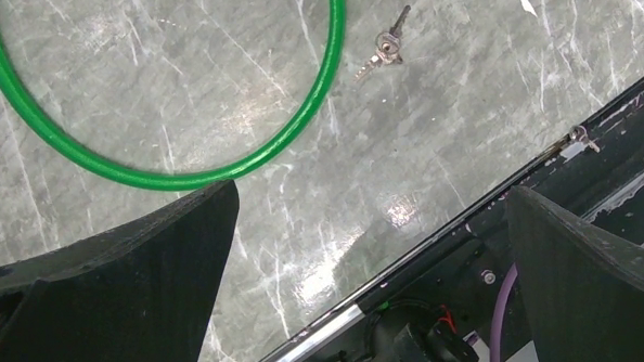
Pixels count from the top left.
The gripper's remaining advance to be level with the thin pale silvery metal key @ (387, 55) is twenty-one centimetres.
